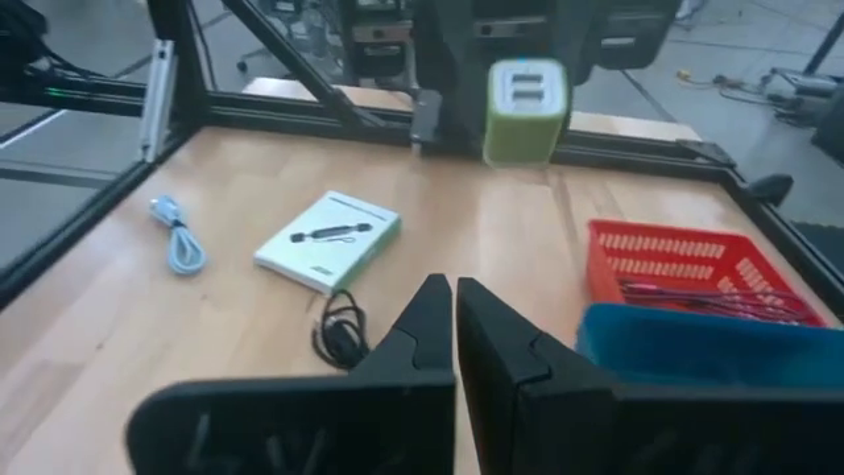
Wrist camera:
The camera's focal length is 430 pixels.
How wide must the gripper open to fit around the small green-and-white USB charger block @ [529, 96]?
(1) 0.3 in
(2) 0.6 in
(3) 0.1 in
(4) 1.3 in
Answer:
4
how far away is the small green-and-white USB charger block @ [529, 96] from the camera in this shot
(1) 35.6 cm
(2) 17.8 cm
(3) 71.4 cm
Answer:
2
